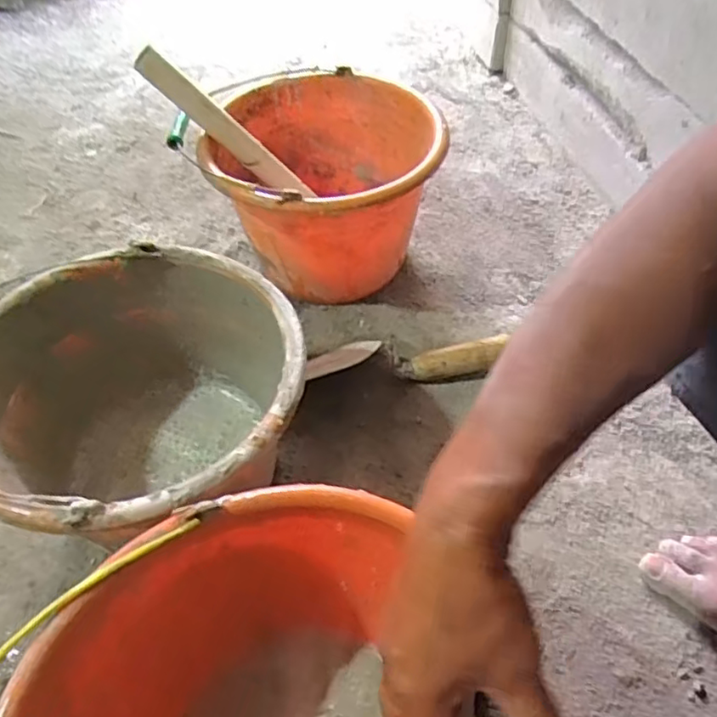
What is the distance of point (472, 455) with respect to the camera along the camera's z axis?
1.004ft

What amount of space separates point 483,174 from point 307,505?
0.722 m

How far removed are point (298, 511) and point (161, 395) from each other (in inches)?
12.59

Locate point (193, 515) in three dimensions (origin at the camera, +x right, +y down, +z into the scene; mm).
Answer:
(-104, 98, 391)

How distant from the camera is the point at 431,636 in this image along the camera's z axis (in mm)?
300

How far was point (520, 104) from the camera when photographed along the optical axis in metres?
1.087

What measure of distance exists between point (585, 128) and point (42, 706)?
0.928 meters

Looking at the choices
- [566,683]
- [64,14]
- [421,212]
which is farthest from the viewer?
[64,14]

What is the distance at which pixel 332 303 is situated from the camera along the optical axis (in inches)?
31.09

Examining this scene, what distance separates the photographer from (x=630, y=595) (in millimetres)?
557

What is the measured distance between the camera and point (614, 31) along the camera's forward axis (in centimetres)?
83.5

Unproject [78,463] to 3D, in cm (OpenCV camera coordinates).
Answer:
(-28.1, 10.5, 62.7)

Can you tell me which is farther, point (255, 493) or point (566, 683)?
point (566, 683)

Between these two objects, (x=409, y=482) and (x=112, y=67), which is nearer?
(x=409, y=482)

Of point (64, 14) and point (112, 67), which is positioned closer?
point (112, 67)

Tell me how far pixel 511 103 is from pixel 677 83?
0.426 m

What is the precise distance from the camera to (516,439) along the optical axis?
301 millimetres

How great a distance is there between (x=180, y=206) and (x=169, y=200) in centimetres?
2.5

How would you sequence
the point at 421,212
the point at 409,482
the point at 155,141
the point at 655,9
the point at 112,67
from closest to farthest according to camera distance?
the point at 409,482
the point at 655,9
the point at 421,212
the point at 155,141
the point at 112,67

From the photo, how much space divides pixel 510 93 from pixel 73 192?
0.761 metres

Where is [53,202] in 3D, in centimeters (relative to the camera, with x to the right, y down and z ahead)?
(-47.2, -24.1, 96.4)

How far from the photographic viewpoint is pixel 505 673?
0.294m

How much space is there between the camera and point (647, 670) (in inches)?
20.36
